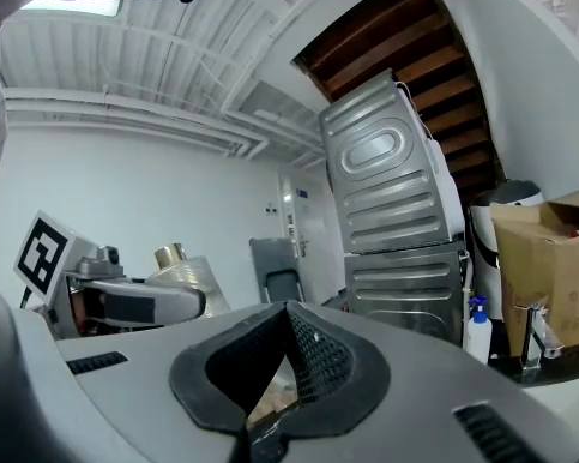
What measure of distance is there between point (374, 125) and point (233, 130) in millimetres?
1519

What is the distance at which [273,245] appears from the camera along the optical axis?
6.958 feet

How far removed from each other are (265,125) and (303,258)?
68.79 inches

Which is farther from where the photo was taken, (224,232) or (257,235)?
(257,235)

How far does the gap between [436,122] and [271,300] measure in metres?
2.402

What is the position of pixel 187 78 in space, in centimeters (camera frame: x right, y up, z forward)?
(-95.8, 142.3, 120.8)

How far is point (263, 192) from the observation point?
235.4 cm

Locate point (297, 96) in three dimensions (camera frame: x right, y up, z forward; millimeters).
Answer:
(89, 1284, 1455)

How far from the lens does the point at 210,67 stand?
115.7cm

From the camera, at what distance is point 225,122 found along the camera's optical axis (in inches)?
63.49

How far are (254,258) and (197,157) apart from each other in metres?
1.320

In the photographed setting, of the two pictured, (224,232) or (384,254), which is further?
(224,232)

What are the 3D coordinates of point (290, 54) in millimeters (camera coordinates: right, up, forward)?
(20, 1323, 997)

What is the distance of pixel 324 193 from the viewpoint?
10.381ft

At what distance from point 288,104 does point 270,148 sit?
83.0 cm

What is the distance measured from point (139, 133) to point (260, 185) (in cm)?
158.2

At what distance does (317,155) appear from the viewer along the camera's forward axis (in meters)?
2.651

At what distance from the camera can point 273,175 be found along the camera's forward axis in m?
2.532

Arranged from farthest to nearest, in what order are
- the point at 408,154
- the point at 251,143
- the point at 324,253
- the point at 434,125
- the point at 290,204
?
the point at 324,253 > the point at 290,204 > the point at 251,143 > the point at 434,125 > the point at 408,154

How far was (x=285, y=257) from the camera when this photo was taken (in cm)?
218.6

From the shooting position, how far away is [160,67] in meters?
1.001

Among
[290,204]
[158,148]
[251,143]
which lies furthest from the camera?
[290,204]

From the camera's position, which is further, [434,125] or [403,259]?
[434,125]
